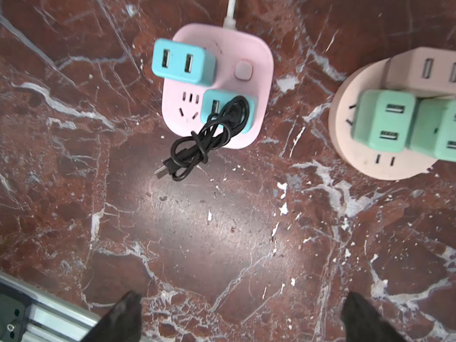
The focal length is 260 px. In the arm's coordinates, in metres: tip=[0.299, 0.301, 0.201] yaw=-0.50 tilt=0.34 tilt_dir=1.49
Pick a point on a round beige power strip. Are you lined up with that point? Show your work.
Round beige power strip: at (388, 163)
Going straight down, the gripper lands at: (261, 174)
Offset right in the picture ≈ 0.116 m
Offset up in the picture ≈ 0.020 m
Picture right, in the arm's axes = (cos(yaw), sin(yaw)) = (cos(-0.50), sin(-0.50)) = (0.878, -0.479)
Picture up, in the arm's axes = (-sin(yaw), cos(yaw)) = (0.479, 0.878)
Move = offset right · picture right + offset up · picture up = 0.116 · (0.878, -0.479) + 0.020 · (0.479, 0.878) = (0.111, -0.038) m
Goal = tip + move = (0.299, 0.301) + (0.111, -0.038) = (0.410, 0.263) m
Distance to move = √(0.111² + (-0.038)²) = 0.117 m
Lined up (within 0.02 m)? 0.117 ≥ 0.02, so no
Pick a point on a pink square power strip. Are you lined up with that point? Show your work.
Pink square power strip: at (254, 52)
Going straight down, the gripper lands at: (261, 174)
Offset right in the picture ≈ -0.006 m
Offset up in the picture ≈ 0.111 m
Picture right, in the arm's axes = (cos(yaw), sin(yaw)) = (cos(-0.50), sin(-0.50)) = (0.878, -0.479)
Picture up, in the arm's axes = (-sin(yaw), cos(yaw)) = (0.479, 0.878)
Move = offset right · picture right + offset up · picture up = -0.006 · (0.878, -0.479) + 0.111 · (0.479, 0.878) = (0.048, 0.100) m
Goal = tip + move = (0.299, 0.301) + (0.048, 0.100) = (0.347, 0.401) m
Distance to move = √(0.048² + 0.100²) = 0.111 m
Lined up (within 0.02 m)? 0.111 ≥ 0.02, so no
